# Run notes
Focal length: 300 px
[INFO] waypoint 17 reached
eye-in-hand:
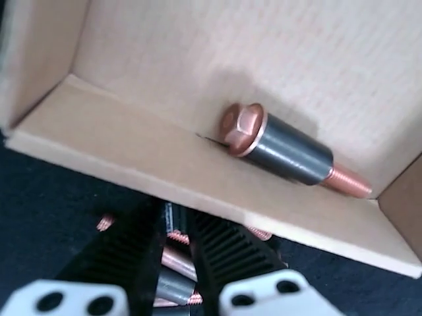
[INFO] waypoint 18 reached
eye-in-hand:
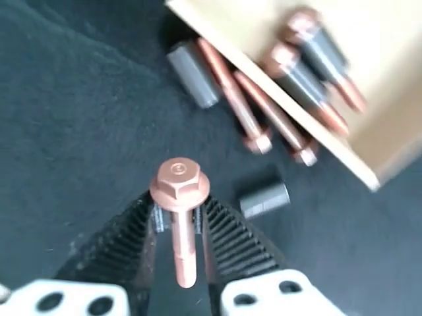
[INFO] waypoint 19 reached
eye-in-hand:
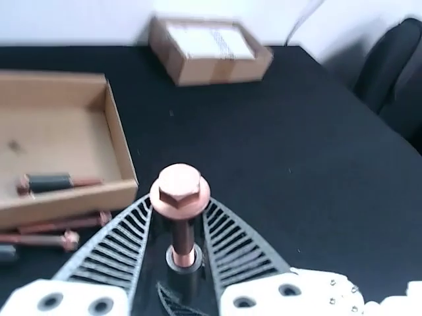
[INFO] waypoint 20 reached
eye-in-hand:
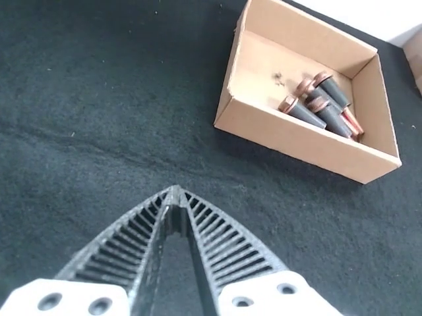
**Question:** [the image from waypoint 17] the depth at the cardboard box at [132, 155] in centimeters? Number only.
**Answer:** 9.0

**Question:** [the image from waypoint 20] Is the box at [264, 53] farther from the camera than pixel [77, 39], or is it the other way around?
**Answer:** box at [264, 53]

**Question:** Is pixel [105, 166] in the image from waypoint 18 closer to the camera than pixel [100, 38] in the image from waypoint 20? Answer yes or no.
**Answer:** yes

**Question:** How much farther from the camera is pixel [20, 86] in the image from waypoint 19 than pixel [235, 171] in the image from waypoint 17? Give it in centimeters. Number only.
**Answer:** 22.7

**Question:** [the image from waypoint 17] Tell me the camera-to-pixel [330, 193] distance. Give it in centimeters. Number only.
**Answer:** 13.6

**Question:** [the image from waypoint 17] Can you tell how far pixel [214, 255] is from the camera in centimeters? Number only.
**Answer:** 9.0

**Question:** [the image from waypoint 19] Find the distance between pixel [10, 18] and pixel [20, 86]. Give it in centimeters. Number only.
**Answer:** 16.0

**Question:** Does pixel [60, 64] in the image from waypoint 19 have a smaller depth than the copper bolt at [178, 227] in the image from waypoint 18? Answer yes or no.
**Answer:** no

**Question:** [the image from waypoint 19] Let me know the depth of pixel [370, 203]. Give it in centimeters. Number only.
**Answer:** 45.1

